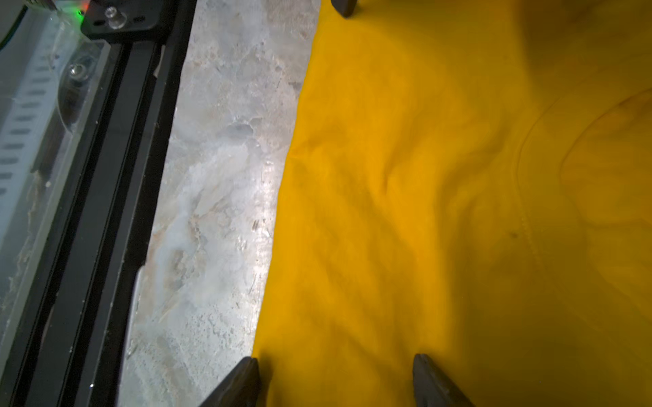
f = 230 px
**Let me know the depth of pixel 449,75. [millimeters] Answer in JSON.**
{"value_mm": 118}

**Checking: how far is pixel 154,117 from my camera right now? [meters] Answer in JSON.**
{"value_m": 0.156}

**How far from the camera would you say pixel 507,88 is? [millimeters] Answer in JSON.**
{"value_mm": 115}

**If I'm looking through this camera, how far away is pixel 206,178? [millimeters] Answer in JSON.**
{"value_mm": 143}

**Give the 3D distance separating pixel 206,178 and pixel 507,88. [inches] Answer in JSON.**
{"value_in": 6.8}

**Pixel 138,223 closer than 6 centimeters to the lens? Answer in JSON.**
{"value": false}

